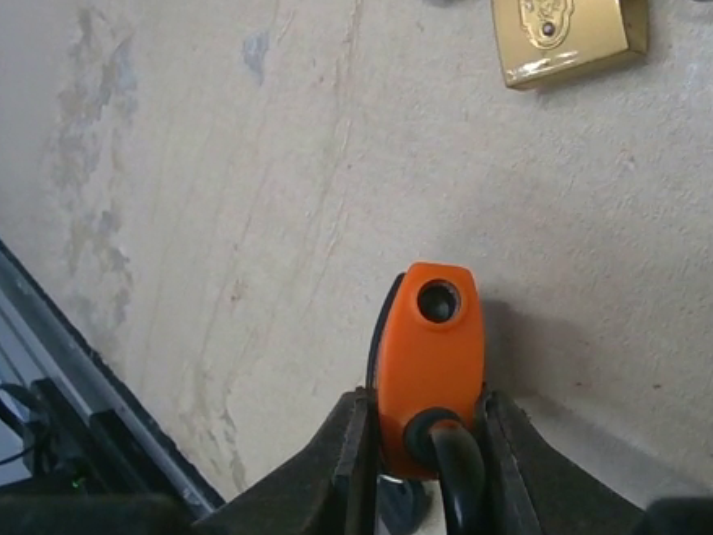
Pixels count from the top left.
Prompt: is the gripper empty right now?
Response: no, it's holding something

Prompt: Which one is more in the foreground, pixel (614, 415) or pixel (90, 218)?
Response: pixel (614, 415)

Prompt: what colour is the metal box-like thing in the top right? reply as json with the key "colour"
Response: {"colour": "gold"}

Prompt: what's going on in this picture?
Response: a black gripper is holding an orange piece with a hole in it above a worn, pale surface, with part of a gold metal object at the top right.

